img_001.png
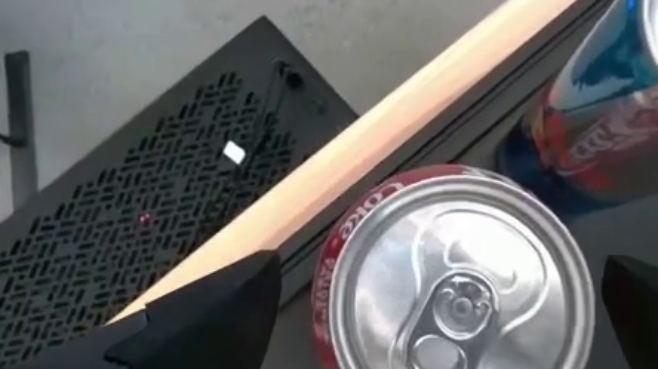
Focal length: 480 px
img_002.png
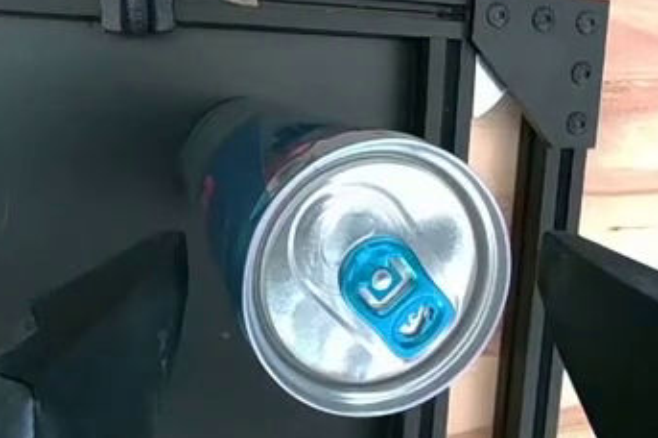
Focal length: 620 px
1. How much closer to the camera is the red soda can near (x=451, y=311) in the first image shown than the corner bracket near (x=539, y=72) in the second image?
137 mm.
